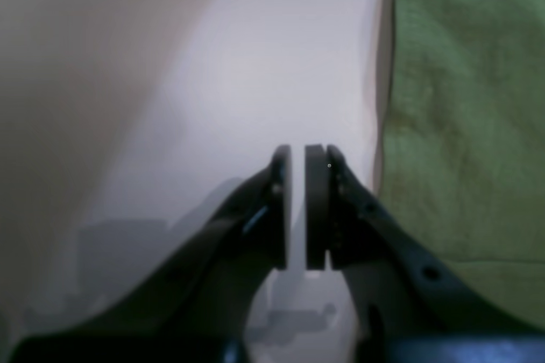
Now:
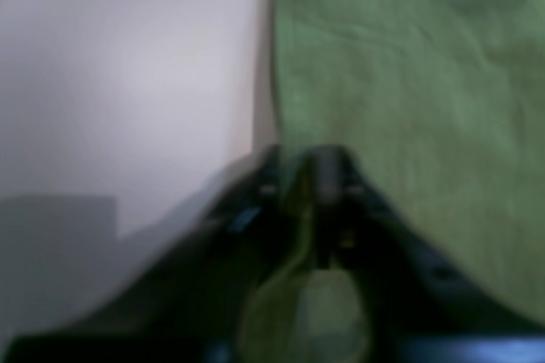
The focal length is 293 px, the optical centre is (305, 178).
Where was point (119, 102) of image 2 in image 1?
[308, 26]
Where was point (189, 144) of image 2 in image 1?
[348, 50]
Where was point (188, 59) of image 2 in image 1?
out of view
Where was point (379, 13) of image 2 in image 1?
out of view
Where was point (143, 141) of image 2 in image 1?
[321, 49]
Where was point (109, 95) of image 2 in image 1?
[303, 22]
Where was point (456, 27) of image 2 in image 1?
out of view
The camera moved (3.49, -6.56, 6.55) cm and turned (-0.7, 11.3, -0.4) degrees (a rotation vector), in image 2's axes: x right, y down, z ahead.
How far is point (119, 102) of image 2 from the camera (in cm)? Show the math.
In image 1: (308, 26)
Lens distortion: small
Without the rotation = (308, 26) rotated by (0.7, -11.3, 0.4) degrees = (251, 19)
Parallax in x = 251 - 119 = 132 px
Pixels from centre = 251 - 305 = -54 px
Depth = (focal length * move right - pixels from centre * move ahead) / parallax = (293 * 3.49 - (-54) * 6.55) / 132 = (1022.57 - (-353.7)) / 132 = 1376.27 / 132 = 10.4 cm
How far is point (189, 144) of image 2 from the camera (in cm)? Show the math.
In image 1: (348, 50)
Lens distortion: small
Without the rotation = (348, 50) rotated by (0.7, -11.3, 0.4) degrees = (291, 47)
Parallax in x = 291 - 189 = 102 px
Pixels from centre = 291 - 305 = -14 px
Depth = (focal length * move right - pixels from centre * move ahead) / parallax = (293 * 3.49 - (-14) * 6.55) / 102 = (1022.57 - (-91.7)) / 102 = 1114.27 / 102 = 10.9 cm
